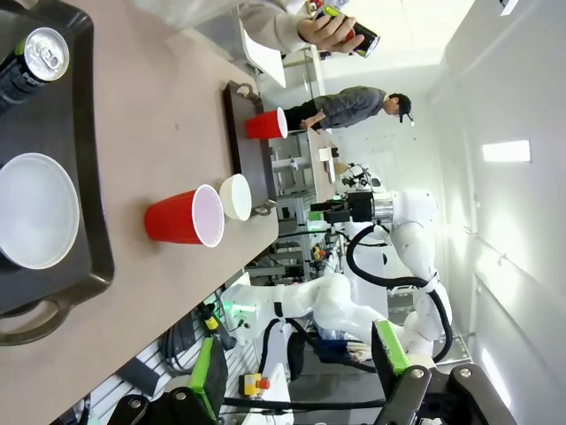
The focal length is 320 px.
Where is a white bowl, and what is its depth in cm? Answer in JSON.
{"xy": [40, 212], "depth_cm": 29.4}
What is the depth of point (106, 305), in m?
0.418
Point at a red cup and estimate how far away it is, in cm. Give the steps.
Location: (183, 212)
Endpoints: (181, 242), (187, 192)
Size in the image = √((187 − 181)² + (242 − 192)²) = 50 px
Physical size ≈ 7.8 cm
Depth = focal length × physical size / size in the image = 320 × 7.8 / 50 = 49.9 cm
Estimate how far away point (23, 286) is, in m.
0.278
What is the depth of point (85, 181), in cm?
36.7
